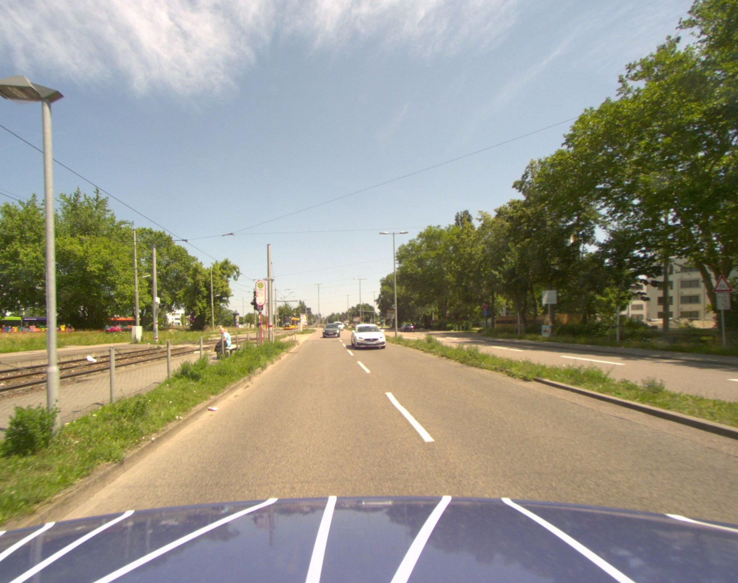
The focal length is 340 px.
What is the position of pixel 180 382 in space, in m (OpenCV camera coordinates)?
(-4.21, 2.02, 6.94)

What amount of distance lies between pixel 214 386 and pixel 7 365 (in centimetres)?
976

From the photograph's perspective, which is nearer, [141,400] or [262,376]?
[141,400]

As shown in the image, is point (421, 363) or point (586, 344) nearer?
point (421, 363)

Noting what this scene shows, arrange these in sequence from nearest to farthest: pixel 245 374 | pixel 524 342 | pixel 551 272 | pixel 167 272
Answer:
pixel 245 374, pixel 524 342, pixel 551 272, pixel 167 272

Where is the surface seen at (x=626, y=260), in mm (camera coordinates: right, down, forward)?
(14243, -1599, 20958)

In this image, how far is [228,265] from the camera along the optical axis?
60812 millimetres

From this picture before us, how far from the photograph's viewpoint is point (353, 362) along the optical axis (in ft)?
43.2

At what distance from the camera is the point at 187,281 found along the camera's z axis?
208 feet

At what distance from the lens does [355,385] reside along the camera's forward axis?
855cm

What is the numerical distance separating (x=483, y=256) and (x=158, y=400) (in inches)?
1594

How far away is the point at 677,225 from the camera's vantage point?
1971 cm

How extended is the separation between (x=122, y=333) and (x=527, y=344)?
1218 inches

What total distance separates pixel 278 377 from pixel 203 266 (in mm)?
50373

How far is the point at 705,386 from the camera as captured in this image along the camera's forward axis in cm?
843

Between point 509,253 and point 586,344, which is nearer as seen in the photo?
point 586,344

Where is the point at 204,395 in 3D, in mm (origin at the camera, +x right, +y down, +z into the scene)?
(-3434, 2148, 6504)

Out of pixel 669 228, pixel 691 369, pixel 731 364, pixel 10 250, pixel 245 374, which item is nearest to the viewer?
pixel 245 374

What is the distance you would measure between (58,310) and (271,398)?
58400 mm

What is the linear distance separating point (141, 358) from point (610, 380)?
1810 cm

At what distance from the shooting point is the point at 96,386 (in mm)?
7024

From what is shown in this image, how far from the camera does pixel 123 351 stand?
56.1ft

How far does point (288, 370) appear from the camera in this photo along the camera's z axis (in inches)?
470
